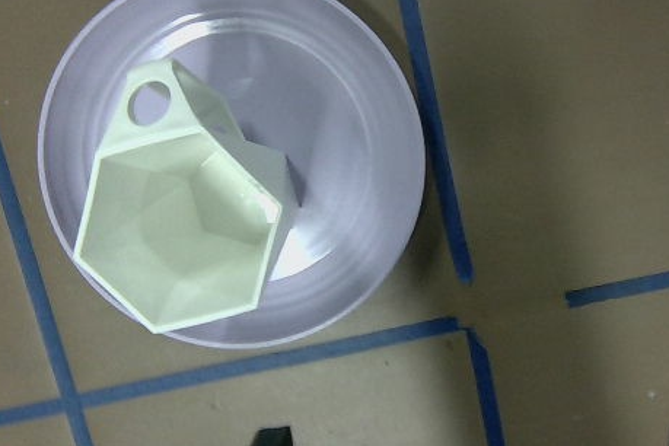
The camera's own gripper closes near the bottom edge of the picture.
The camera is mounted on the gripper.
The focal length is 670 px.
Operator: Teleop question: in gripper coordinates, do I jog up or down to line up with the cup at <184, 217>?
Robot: up
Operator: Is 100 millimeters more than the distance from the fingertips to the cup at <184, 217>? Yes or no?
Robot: no
